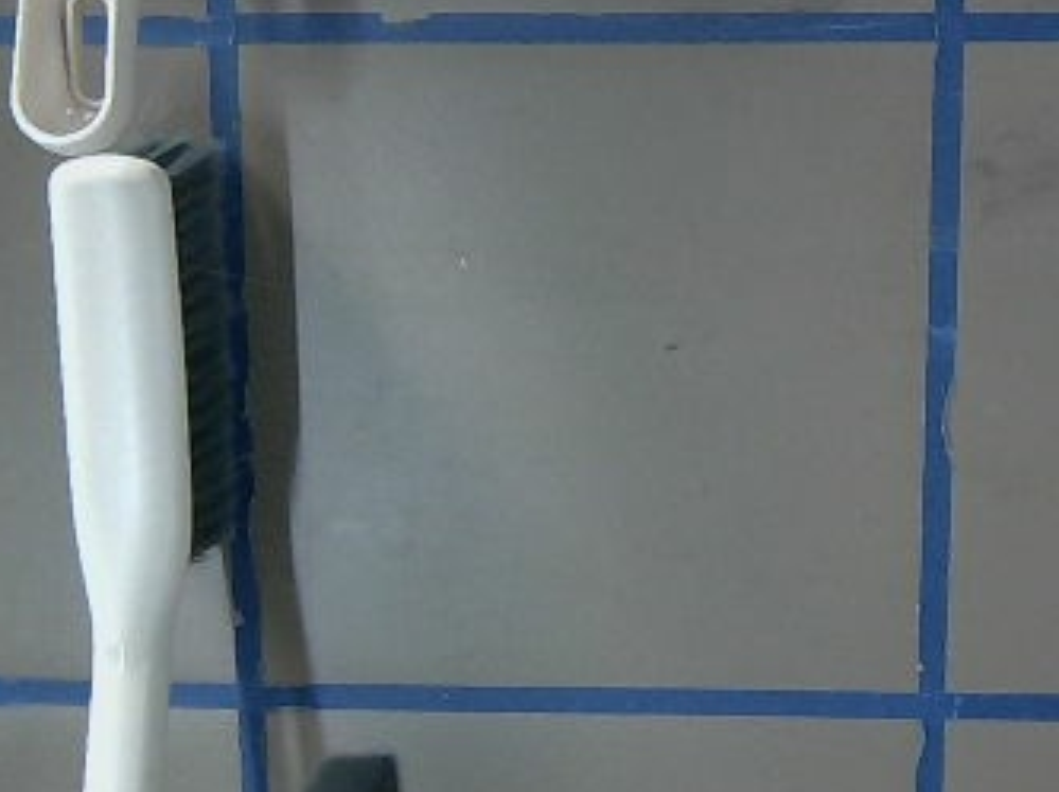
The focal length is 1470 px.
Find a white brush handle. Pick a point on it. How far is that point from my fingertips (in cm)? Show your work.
Where the fingertips would meet: at (846, 790), depth ~ 16.0 cm
White brush handle: at (109, 201), depth ~ 44.8 cm
Forward = object depth - fingertip depth = 44.8 - 16.0 = 28.8 cm
Right of the fingertips ~ -20.5 cm
Down from the fingertips ~ -7.1 cm
Total distance = sqrt(forward**2 + right**2 + down**2) = sqrt(28.8**2 + (-20.5)**2 + (-7.1)**2) = 36.1 cm
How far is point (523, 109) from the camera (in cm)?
49.6
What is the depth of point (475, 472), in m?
0.516
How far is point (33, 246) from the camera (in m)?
0.509
